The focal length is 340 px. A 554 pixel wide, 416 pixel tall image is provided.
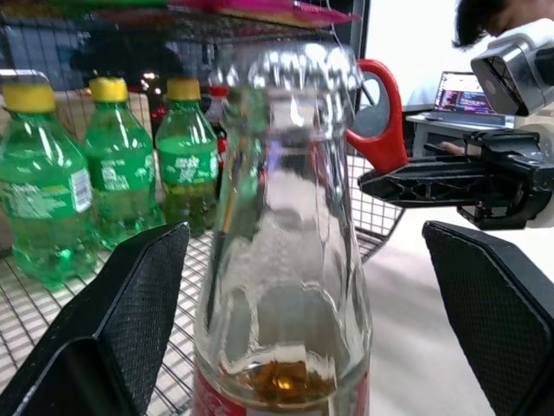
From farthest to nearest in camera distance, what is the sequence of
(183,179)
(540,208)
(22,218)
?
(183,179) > (22,218) > (540,208)

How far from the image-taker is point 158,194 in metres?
0.365

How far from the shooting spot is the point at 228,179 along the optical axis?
8.2cm

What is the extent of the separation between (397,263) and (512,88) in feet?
0.566

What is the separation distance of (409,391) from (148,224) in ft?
0.897

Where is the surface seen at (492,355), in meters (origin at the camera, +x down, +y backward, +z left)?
(0.030, -0.069, -0.044)

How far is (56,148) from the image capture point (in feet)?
0.841

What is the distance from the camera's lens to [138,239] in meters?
0.080

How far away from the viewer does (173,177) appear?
34.2cm

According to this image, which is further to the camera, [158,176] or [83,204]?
[158,176]

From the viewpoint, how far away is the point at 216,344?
8.0 centimetres

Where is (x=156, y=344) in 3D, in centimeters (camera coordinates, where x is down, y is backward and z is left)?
(3.0, -7.6, 2.7)

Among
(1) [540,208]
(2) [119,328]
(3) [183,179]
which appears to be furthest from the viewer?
(3) [183,179]

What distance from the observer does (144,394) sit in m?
0.069

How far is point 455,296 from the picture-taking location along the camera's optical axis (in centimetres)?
8.3

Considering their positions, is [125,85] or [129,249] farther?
[125,85]

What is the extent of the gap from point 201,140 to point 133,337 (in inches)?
11.60

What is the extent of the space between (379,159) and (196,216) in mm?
232

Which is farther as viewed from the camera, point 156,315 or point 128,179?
point 128,179

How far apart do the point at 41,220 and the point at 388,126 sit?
0.255m

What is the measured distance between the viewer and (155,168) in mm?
340

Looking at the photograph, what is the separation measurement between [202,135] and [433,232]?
0.934ft

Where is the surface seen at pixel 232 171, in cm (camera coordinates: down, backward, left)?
(-0.9, -8.2, 1.1)
